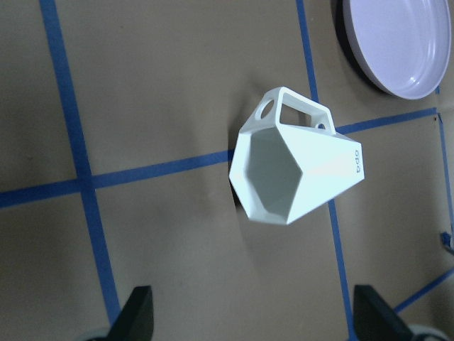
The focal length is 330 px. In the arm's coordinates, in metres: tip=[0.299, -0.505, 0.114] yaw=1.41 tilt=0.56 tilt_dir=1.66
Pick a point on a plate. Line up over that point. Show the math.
Plate: at (399, 38)
Where the gripper would land: (169, 248)
Gap right in the picture ≈ 0.314 m
Gap up in the picture ≈ 0.233 m
Picture right, in the arm's axes = (cos(yaw), sin(yaw)) = (cos(1.41), sin(1.41)) = (0.160, 0.987)
Picture up, in the arm's axes = (-sin(yaw), cos(yaw)) = (-0.987, 0.160)
Move = gap right × picture right + gap up × picture up = 0.314 × (0.160, 0.987) + 0.233 × (-0.987, 0.160) = (-0.180, 0.347) m
Target = tip + move = (0.299, -0.505) + (-0.180, 0.347) = (0.119, -0.158) m
Length of the move = √((-0.180)² + 0.347²) = 0.391 m
Lined up before the move (within 0.02 m)? 0.391 ≥ 0.02, so no
